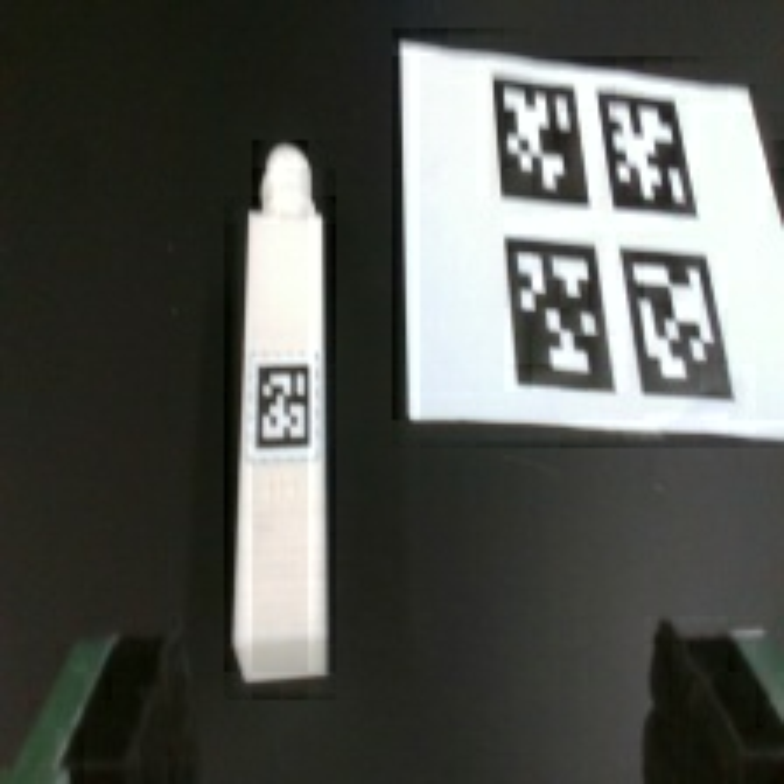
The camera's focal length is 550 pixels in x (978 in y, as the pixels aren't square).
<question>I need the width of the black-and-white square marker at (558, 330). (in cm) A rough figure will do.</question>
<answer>Roughly 4 cm.</answer>
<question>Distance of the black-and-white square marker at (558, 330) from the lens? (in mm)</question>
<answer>About 271 mm from the camera.</answer>
